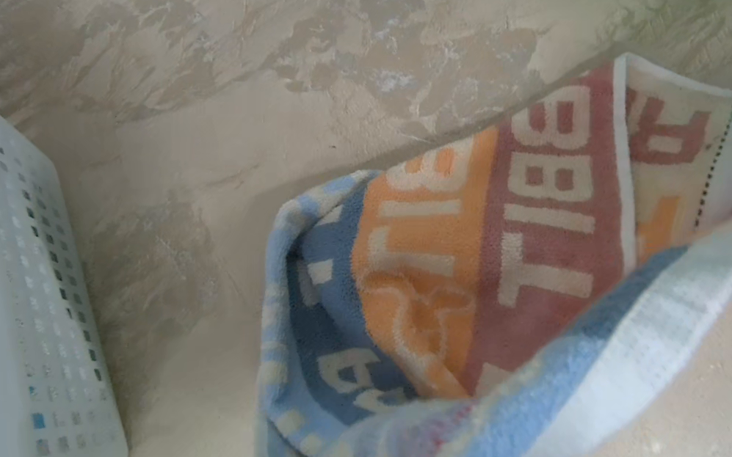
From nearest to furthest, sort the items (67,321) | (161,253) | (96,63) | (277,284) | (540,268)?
(540,268), (277,284), (67,321), (161,253), (96,63)

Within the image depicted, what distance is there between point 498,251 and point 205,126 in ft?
0.658

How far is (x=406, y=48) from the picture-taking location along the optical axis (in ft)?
0.980

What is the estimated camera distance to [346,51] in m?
0.309

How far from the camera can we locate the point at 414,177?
25.6 cm

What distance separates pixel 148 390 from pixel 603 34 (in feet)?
1.061

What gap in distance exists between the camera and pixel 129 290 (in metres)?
0.318

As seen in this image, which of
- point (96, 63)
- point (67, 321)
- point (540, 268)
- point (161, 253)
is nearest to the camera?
point (540, 268)

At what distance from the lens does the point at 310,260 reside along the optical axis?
26.0 centimetres

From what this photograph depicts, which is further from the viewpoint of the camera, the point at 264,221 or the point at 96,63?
the point at 96,63

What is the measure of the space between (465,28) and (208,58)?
16.9cm

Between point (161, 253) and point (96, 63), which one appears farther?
point (96, 63)

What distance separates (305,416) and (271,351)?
1.30 inches

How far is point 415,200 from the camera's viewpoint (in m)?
0.250

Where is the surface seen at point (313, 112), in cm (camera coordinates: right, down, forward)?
(-3.1, -6.8, 30.7)

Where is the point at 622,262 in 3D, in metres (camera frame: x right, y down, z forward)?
(0.117, 0.014, 0.214)

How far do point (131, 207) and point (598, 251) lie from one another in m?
0.275

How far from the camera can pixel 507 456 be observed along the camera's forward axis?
8.5 centimetres

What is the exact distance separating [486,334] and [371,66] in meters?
0.167

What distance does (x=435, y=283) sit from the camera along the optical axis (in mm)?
241

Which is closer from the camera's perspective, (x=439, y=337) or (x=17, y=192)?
(x=439, y=337)

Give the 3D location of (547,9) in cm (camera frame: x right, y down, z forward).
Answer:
(11.0, -12.5, 28.0)

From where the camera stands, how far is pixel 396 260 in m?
0.245
